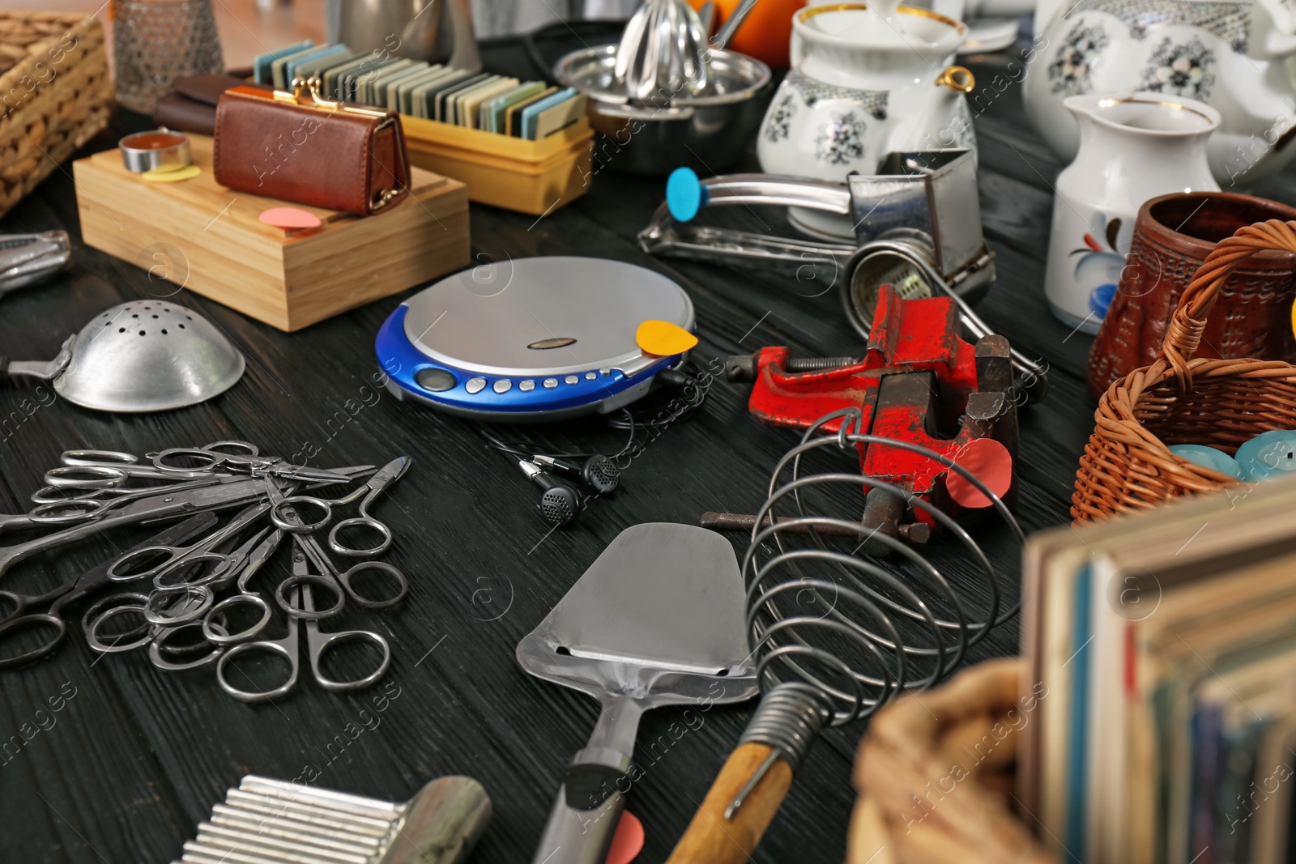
Q1. Give me the depth of the white ceramic pitcher at pixel 1118,190.
A: 78.3 cm
B: 42.6 cm
C: 143.9 cm
D: 264.2 cm
A1. A: 78.3 cm

Q2. Give the true size of the bamboo wooden box at pixel 259,252 along its longest axis.
A: 6.2 cm
B: 3.5 cm
C: 11.1 cm
D: 19.7 cm
A2. D: 19.7 cm

Q3. How much length does the white ceramic pitcher at pixel 1118,190 have?
A: 3.0 cm
B: 11.6 cm
C: 5.9 cm
A3. B: 11.6 cm

Q4. Teleop here, how wide is the metal kitchen utensil at pixel 888,235 so I can set the jaws?
A: 8.6 cm
B: 5.0 cm
A4. A: 8.6 cm

Q5. Quick question, how long is the blue cd player lid at pixel 543,317?
A: 20.8 cm
B: 13.6 cm
A5. B: 13.6 cm

